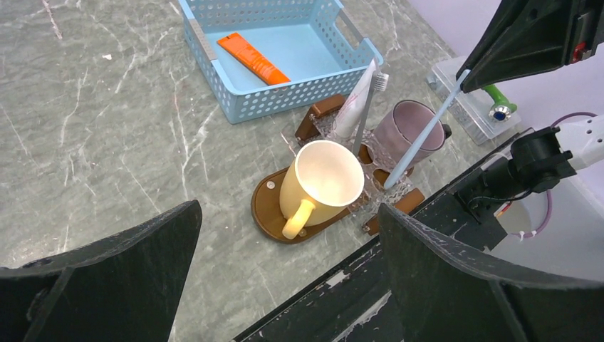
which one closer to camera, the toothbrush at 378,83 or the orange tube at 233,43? toothbrush
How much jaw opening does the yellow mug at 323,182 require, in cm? 10.3
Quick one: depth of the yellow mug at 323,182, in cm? 38.6
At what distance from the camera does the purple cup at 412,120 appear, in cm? 49.1
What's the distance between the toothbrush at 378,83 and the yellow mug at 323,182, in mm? 133
